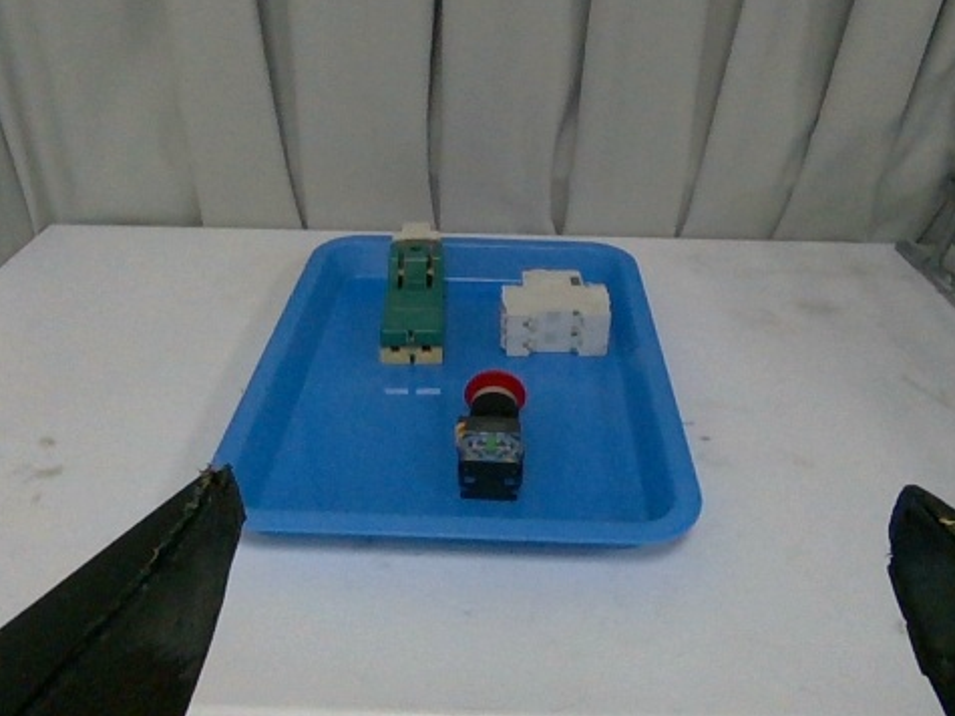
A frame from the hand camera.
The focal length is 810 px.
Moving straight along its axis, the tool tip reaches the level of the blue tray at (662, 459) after 0.28 metres.
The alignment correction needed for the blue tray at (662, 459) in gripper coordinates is 0.10 metres to the right and 0.24 metres down.
